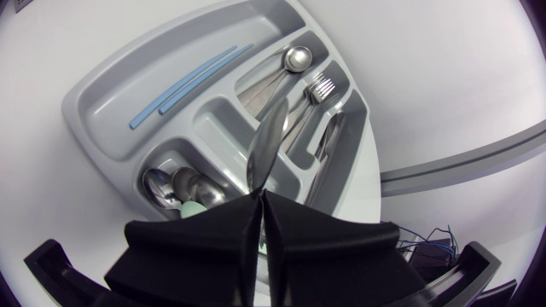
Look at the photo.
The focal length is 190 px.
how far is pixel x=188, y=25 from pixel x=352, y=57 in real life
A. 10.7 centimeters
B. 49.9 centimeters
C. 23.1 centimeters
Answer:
B. 49.9 centimeters
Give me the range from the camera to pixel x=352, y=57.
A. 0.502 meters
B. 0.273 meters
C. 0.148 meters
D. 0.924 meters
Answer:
A. 0.502 meters
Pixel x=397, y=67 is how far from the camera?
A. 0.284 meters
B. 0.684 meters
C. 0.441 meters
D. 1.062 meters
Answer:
C. 0.441 meters
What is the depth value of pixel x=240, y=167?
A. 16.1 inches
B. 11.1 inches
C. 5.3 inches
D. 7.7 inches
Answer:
D. 7.7 inches
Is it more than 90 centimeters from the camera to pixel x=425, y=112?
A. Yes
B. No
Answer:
B. No
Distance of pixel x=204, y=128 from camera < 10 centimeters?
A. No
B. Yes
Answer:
A. No
